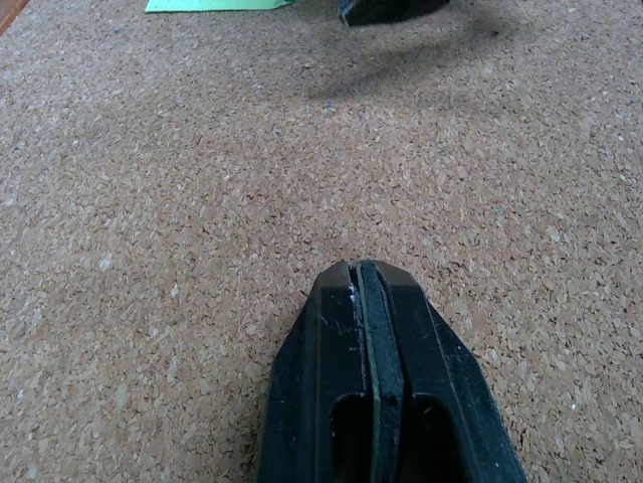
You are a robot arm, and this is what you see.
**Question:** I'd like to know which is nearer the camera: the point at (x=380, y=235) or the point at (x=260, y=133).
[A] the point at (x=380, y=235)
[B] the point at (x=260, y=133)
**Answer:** A

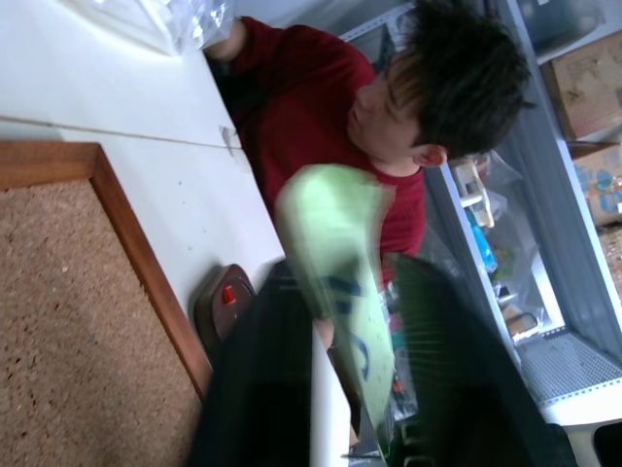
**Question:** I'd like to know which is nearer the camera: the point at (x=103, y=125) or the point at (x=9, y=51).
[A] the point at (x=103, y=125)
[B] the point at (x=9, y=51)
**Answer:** B

